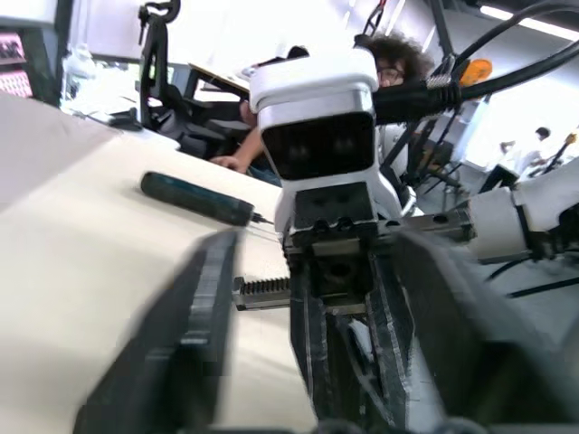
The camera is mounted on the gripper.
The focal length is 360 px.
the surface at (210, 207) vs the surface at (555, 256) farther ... The surface at (210, 207).
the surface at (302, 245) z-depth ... 146 mm.
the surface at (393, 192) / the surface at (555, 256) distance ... 192 mm.
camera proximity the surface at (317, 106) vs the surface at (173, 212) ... The surface at (317, 106).
